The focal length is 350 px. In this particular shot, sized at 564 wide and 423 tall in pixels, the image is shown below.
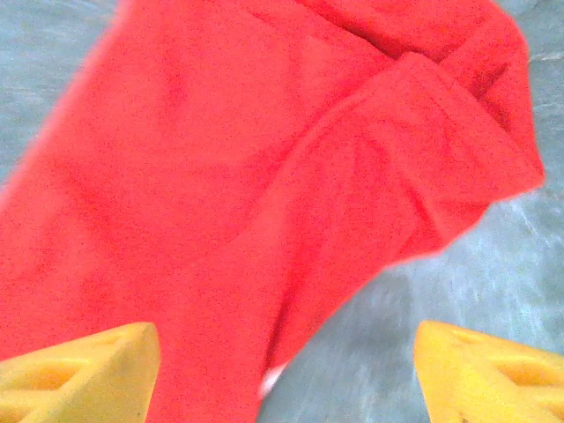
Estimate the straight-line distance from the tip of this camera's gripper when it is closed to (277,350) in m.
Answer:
0.10

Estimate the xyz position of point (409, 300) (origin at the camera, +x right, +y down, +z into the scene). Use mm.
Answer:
(69, 51, 190)

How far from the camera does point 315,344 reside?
0.20 m

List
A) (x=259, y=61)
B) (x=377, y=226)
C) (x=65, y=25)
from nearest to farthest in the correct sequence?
(x=377, y=226)
(x=259, y=61)
(x=65, y=25)

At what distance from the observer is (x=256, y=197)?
0.702ft

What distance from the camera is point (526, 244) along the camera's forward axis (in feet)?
0.60

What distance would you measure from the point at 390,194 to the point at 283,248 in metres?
0.07

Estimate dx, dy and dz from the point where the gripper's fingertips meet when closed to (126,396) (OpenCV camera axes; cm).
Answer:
(-3.6, 0.7, -1.6)

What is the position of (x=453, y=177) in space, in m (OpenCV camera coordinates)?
(0.087, -0.016, 0.178)

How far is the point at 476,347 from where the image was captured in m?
0.07

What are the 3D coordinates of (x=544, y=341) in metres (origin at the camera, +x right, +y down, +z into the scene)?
(0.133, 0.068, 0.176)

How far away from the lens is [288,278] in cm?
20.0

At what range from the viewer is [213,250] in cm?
21.5

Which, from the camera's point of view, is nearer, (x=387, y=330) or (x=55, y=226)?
(x=387, y=330)

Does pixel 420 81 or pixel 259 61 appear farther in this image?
pixel 259 61

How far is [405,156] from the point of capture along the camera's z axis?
185 millimetres

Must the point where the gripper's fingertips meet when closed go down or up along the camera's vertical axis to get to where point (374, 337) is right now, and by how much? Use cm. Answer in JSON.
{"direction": "down", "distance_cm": 3.7}

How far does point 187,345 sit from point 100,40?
0.23 metres

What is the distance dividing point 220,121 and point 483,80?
0.15m

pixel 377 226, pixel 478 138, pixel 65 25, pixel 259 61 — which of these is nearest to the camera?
pixel 478 138

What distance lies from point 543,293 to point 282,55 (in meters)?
0.20

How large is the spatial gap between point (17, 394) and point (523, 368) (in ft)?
0.32

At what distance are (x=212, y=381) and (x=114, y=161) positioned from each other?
0.16 m

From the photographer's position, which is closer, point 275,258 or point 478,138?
point 478,138

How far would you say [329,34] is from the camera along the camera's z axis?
0.21 metres

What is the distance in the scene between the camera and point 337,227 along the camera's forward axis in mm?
200

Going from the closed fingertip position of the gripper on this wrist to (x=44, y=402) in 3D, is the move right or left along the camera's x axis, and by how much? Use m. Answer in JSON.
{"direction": "left", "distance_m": 0.041}
